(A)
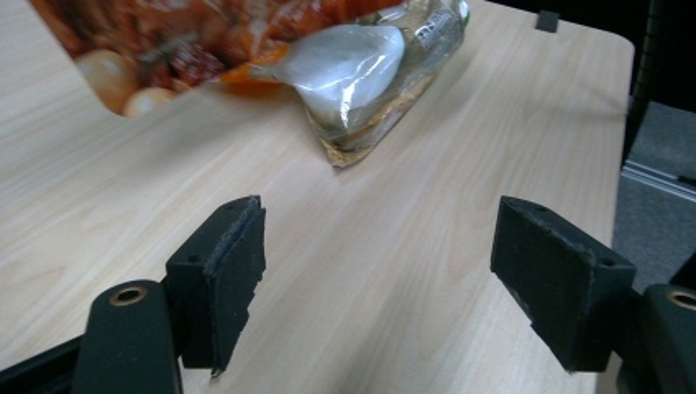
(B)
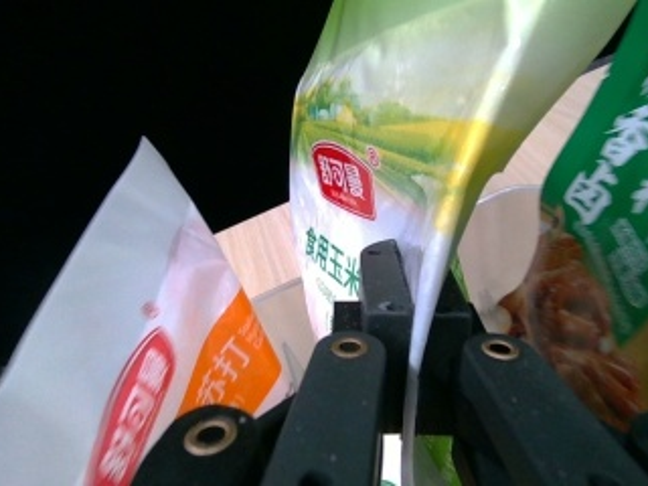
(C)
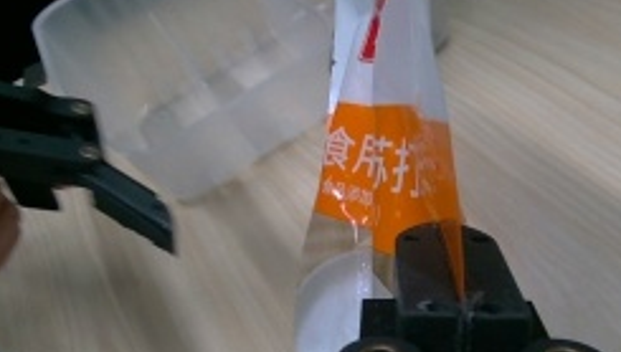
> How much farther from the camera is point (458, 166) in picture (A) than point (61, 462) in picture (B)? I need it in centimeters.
12.8 centimetres.
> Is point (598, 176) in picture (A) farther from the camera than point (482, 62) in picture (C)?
No.
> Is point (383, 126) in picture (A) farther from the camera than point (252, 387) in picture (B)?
Yes.
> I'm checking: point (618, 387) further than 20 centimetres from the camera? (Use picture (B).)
No.
